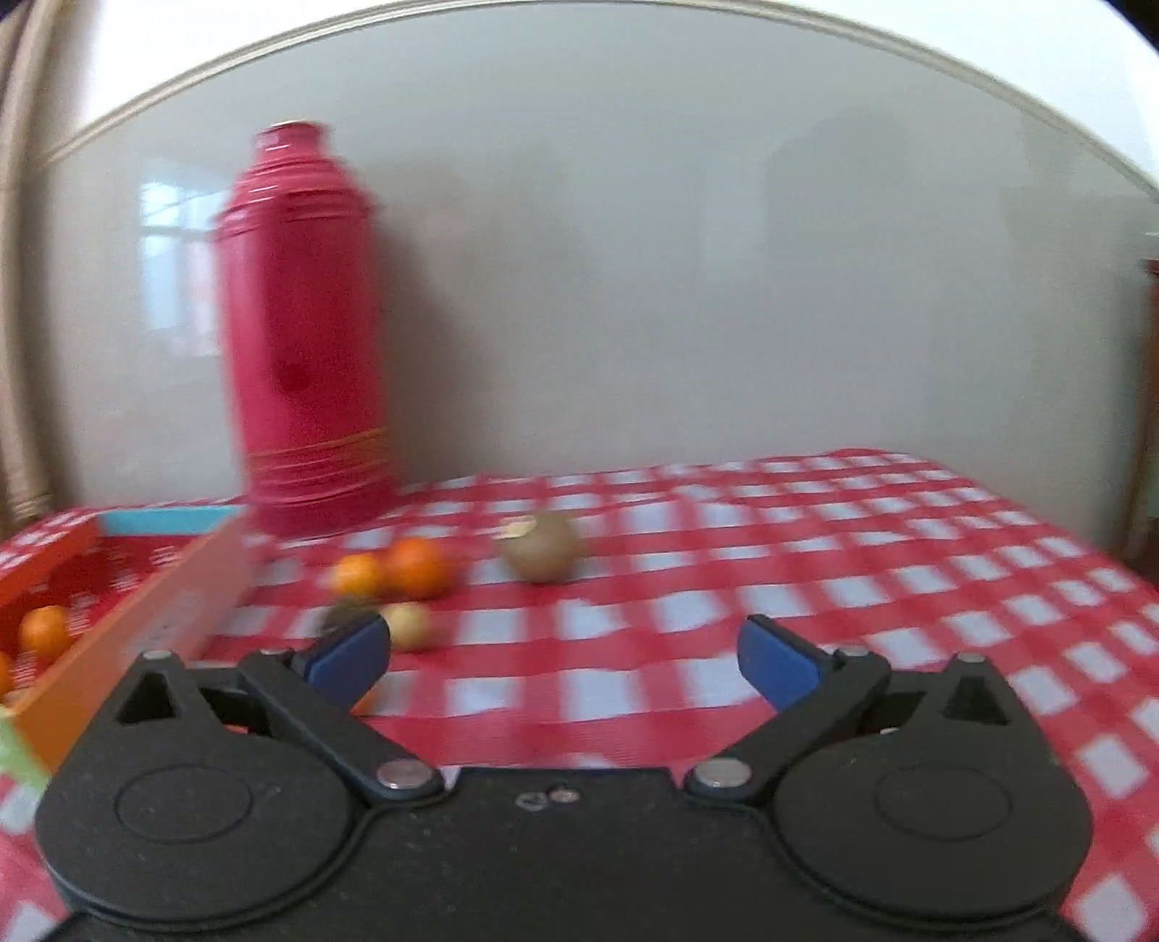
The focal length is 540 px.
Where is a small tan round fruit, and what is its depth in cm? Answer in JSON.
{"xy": [541, 548], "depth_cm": 31.8}
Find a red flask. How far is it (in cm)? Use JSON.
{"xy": [295, 250], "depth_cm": 34.1}
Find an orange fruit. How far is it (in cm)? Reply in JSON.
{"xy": [416, 570], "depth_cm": 30.8}
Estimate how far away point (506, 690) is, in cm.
23.9
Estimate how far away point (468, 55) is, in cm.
42.2
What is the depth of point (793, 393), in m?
0.545
